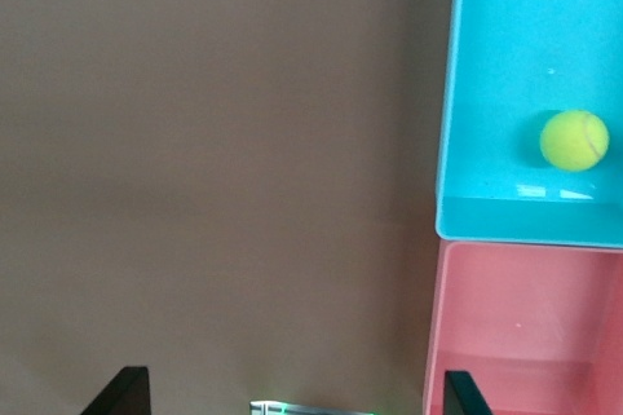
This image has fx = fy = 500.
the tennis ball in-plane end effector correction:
259 millimeters right; 84 millimeters up
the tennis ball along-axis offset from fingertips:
356 millimeters
